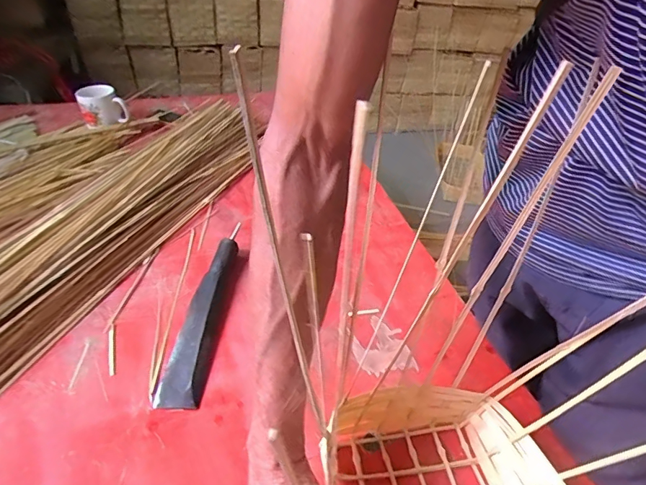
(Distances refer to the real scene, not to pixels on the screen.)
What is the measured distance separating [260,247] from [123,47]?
5.724 feet

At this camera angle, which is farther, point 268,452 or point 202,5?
point 202,5

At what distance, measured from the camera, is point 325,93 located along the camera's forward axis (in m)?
0.28

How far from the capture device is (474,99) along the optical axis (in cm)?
205.9

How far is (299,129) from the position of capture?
12.01 inches

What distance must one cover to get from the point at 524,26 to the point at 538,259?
2263 millimetres

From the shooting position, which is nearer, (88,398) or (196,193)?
(88,398)

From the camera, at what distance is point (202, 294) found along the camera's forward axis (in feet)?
2.04

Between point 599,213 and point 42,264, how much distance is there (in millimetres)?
664

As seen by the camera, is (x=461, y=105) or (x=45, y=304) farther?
(x=461, y=105)

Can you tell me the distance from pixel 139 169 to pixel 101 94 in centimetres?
29.3

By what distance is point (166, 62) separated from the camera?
176.3 centimetres

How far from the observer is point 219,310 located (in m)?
0.61

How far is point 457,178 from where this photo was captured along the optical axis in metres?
1.79

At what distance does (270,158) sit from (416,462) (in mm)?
378

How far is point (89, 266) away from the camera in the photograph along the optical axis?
627 mm

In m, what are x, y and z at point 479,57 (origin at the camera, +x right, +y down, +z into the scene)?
(0.756, -0.892, 2.056)

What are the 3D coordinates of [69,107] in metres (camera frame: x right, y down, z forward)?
(-0.621, -0.329, 1.045)

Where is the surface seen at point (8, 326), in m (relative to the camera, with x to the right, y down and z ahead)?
(-0.397, 0.106, 0.538)

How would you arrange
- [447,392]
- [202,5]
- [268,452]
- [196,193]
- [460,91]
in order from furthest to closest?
[460,91] → [202,5] → [196,193] → [447,392] → [268,452]

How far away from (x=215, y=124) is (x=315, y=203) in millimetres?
676

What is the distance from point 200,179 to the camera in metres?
0.82

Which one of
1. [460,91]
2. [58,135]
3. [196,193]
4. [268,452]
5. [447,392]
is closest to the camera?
[268,452]
